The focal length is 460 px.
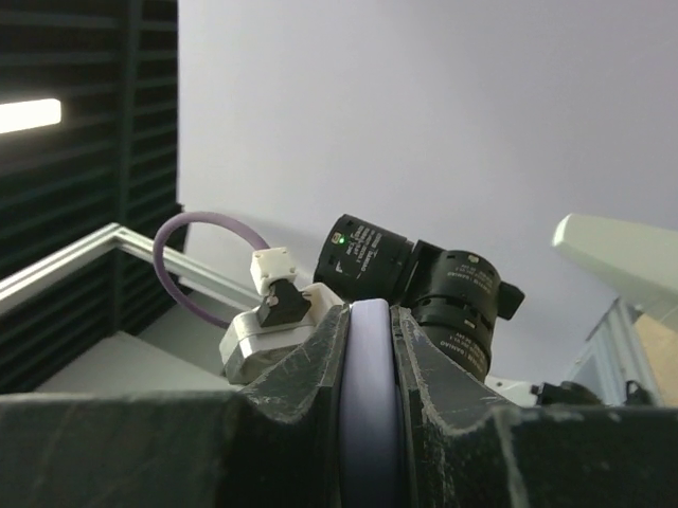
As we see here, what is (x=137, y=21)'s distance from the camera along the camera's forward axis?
246.9 cm

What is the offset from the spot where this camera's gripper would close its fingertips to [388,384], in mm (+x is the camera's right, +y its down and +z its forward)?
(0, -1, -51)

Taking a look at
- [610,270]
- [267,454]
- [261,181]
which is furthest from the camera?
[261,181]

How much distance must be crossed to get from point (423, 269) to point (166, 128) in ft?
10.098

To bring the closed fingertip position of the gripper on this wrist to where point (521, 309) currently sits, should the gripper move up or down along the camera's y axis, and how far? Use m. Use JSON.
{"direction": "down", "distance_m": 0.070}

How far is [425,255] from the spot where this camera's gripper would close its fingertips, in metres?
0.178

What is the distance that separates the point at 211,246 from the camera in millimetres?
1150

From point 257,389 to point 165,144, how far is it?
10.784ft

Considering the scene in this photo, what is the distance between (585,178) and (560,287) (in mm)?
190

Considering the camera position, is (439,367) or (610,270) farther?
(610,270)

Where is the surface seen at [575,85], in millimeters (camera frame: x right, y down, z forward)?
(323, -230, 601)

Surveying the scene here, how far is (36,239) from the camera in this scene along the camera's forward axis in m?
2.587

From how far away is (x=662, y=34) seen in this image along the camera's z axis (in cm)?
54.0

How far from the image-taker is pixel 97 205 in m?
2.853

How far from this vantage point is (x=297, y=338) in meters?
0.227

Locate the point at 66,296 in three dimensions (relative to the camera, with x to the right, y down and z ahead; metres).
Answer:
(-1.707, 0.271, 3.012)

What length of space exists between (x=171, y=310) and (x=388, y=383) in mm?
3966

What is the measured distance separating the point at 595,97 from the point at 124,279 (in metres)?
3.329

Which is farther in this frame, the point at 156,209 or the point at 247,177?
the point at 156,209

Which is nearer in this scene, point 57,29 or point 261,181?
point 261,181

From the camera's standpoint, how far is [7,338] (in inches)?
111.94

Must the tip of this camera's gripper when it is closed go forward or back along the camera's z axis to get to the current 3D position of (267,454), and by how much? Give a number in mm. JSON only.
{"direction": "back", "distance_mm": 103}

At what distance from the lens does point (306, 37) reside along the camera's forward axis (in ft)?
2.476

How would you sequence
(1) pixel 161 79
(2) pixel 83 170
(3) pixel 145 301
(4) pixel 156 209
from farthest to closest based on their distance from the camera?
(3) pixel 145 301, (4) pixel 156 209, (1) pixel 161 79, (2) pixel 83 170

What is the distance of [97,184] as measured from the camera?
9.205 feet

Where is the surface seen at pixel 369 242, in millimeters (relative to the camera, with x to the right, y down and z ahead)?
(20, -7, 298)

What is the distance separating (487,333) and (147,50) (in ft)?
9.598
